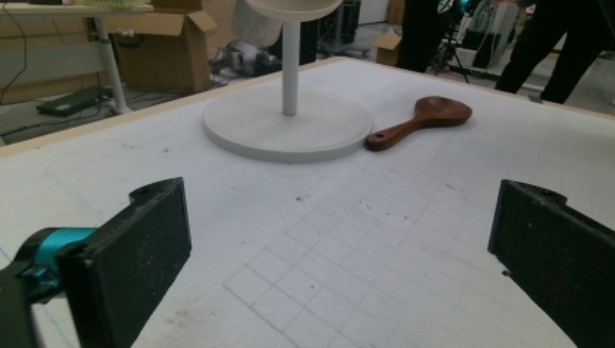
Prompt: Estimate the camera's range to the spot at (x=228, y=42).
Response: 288.8 centimetres

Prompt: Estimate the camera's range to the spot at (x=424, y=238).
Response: 23.7 centimetres

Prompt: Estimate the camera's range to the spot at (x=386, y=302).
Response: 18.8 centimetres

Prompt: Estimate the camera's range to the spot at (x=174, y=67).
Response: 210.0 centimetres

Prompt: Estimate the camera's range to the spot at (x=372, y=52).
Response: 368.5 centimetres

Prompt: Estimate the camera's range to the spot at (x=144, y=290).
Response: 6.8 centimetres

